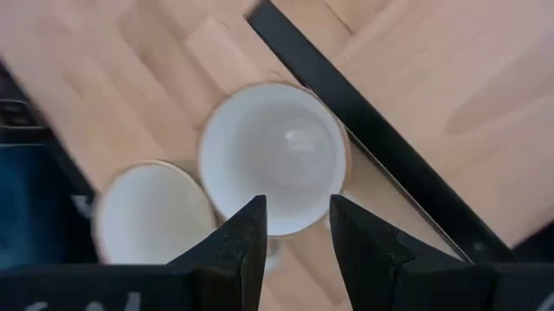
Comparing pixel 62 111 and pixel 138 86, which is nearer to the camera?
pixel 138 86

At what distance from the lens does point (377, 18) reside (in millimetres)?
215

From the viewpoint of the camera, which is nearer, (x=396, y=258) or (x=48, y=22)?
(x=396, y=258)

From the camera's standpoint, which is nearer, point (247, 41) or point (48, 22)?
point (247, 41)

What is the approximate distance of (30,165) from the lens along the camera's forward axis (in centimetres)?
35.4

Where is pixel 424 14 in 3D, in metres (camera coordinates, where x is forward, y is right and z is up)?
(0.208, 0.112, 0.108)

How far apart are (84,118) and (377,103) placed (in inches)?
13.05

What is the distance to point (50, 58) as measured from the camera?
0.342m

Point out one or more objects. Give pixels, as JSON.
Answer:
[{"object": "black frame bar", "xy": [372, 148]}]

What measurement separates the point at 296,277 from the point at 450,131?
195mm

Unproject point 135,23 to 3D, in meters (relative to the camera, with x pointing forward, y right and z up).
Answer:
(0.314, -0.159, 0.152)

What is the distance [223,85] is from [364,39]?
0.479 ft

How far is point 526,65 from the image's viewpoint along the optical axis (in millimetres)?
195

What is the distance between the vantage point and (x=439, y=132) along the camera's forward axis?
21.0cm

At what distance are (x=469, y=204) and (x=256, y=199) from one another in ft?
0.614

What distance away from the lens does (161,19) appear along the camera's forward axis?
1.004 feet

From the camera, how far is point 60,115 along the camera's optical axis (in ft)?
1.124

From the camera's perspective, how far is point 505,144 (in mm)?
200
